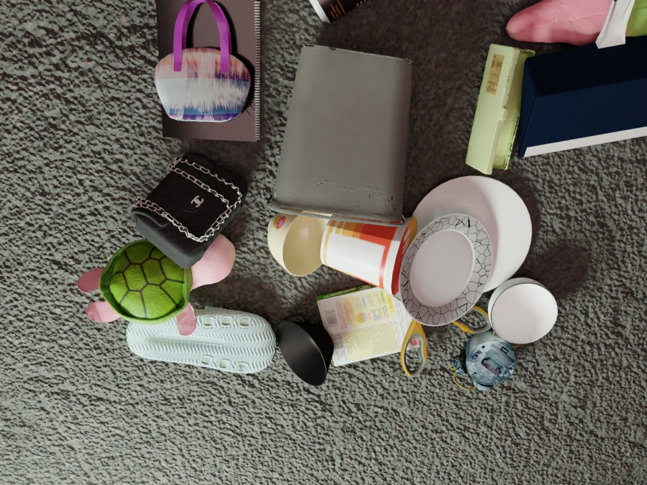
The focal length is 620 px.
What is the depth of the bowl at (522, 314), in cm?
105.0
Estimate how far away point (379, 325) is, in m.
1.05
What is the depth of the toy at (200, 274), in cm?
96.6
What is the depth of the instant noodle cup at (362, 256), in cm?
96.8
